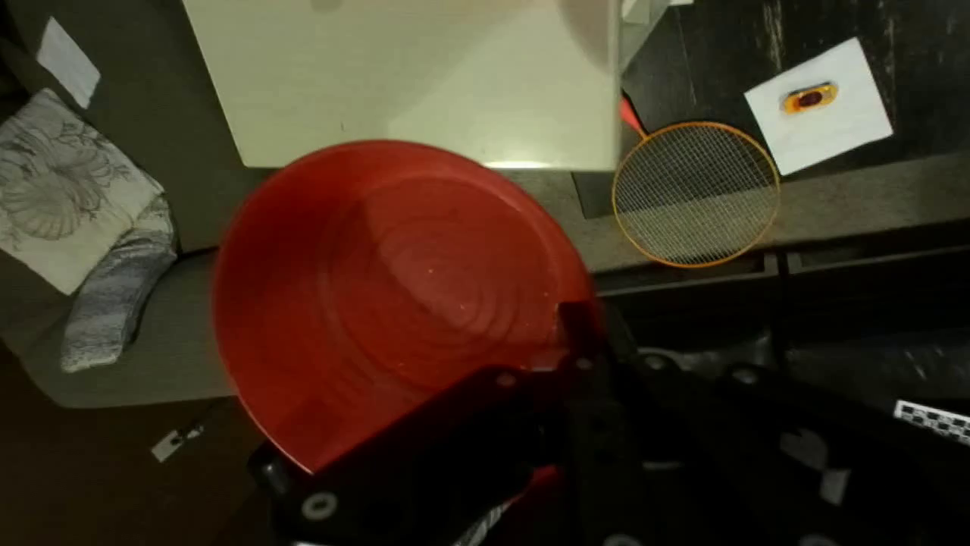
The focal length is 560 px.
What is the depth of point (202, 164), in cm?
146.9
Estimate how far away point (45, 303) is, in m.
1.58
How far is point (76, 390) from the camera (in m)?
1.67
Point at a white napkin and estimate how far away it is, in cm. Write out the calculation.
Location: (809, 135)
Edges: (800, 64), (835, 154)
Apparent size = √((835 - 800)² + (154 - 64)²) = 97 px
True size ≈ 16.2 cm
Depth = focal length × true size / apparent size = 560 × 16.2 / 97 = 93.5 cm
